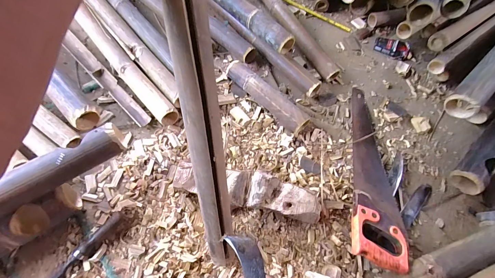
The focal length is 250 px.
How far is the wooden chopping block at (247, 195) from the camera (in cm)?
57.5
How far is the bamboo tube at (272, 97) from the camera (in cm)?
70.4
